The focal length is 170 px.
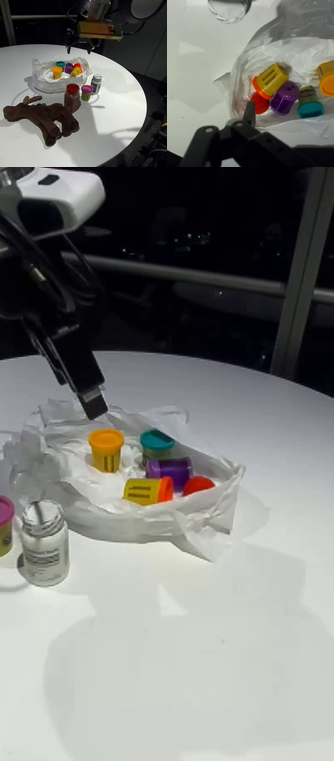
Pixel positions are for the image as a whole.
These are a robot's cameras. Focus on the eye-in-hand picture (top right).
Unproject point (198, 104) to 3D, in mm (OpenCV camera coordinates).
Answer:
(-118, 49, 409)

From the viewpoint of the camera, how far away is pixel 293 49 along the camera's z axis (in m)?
0.275

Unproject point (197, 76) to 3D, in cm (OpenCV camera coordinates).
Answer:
(-10.4, -1.5, 35.3)

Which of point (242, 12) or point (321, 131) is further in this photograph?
point (321, 131)

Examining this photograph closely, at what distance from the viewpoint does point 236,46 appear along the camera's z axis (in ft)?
0.991

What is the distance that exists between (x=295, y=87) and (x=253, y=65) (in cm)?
9.9

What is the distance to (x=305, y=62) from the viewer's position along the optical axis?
30.5cm

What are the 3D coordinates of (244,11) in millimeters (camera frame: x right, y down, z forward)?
(-9, -109, 263)

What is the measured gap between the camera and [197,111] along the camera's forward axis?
42.5 cm

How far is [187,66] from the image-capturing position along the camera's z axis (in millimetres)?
339

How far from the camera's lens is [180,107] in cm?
41.9

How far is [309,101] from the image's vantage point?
30.9 cm

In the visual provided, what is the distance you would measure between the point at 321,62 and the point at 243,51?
5.84 inches

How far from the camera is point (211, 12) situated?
0.264m

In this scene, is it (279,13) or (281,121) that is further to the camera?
(281,121)

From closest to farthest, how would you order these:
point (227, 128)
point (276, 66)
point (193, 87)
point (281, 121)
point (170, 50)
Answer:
point (227, 128) → point (276, 66) → point (170, 50) → point (281, 121) → point (193, 87)

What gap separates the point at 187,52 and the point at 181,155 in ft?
1.333

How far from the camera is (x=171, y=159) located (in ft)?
7.439

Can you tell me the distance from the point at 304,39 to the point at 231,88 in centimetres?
14.0

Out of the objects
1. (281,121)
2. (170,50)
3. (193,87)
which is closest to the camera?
(170,50)

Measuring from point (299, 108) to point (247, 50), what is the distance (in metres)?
0.151

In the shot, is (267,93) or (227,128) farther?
(267,93)

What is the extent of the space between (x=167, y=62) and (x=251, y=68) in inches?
6.47
